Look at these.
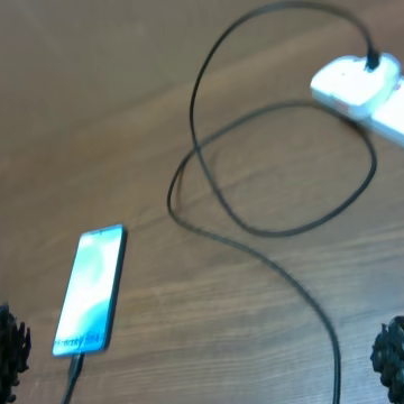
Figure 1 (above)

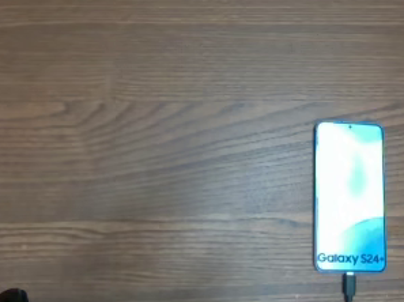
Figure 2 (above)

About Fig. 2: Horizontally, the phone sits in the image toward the right.
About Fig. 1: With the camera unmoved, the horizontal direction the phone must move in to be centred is right.
